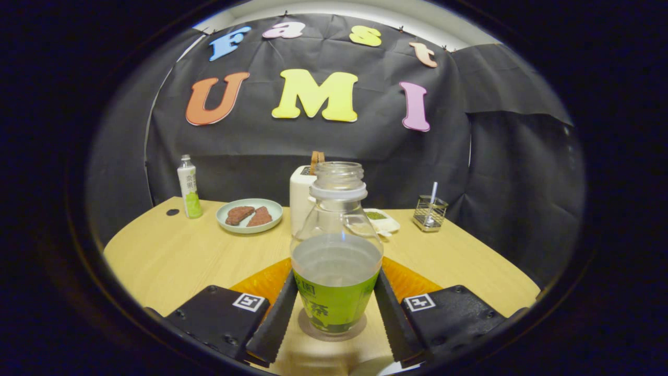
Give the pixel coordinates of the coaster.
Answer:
[304,325]

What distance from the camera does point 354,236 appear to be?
0.09 meters

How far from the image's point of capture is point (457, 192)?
0.77m

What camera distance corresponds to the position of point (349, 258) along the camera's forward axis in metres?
0.09

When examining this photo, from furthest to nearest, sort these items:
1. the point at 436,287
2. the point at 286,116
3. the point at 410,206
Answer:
the point at 410,206
the point at 286,116
the point at 436,287

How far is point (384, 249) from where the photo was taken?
352 mm

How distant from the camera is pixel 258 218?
42.9 centimetres

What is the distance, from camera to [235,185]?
561 mm

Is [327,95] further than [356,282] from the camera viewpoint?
Yes

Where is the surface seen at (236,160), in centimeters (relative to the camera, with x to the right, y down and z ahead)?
(-38.8, -13.6, 54.0)

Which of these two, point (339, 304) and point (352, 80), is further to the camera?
point (352, 80)

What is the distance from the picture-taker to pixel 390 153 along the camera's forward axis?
0.67m

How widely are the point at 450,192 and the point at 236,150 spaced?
3.389ft

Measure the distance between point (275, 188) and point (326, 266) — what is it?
56.6 cm

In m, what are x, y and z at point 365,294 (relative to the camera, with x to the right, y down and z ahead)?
(0.018, 0.081, 0.094)

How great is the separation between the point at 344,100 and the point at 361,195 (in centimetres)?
65.3

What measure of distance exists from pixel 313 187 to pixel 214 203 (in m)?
0.61

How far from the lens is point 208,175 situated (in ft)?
1.71
